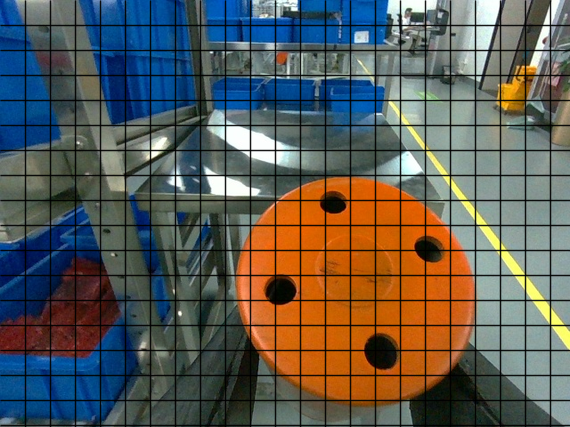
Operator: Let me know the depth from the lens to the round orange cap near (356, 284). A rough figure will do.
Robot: Looks like 6 cm.
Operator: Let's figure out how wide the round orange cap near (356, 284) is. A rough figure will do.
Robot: The round orange cap near (356, 284): about 4 cm.
